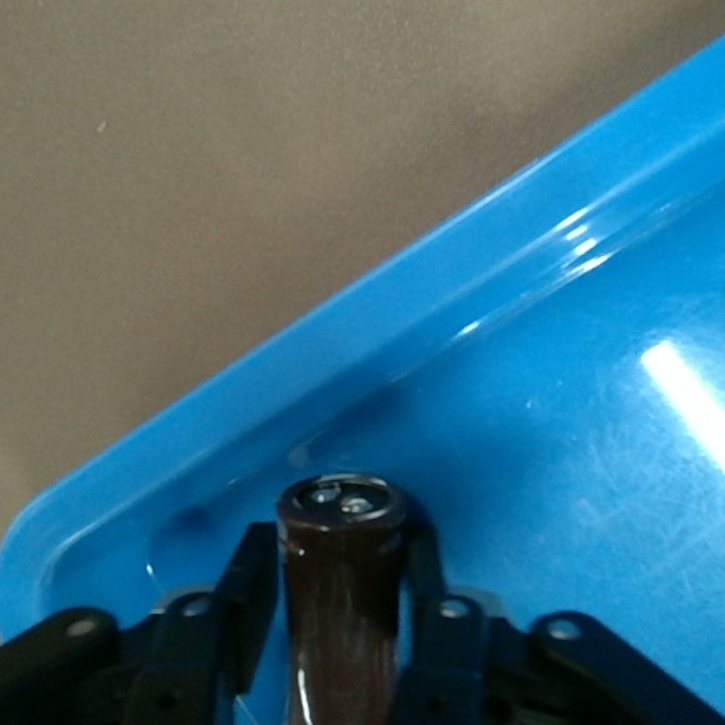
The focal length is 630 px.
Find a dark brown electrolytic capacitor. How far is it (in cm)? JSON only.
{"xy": [339, 519], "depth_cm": 13.2}
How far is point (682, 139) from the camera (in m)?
0.10
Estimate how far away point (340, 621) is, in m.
0.13
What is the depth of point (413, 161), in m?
0.14
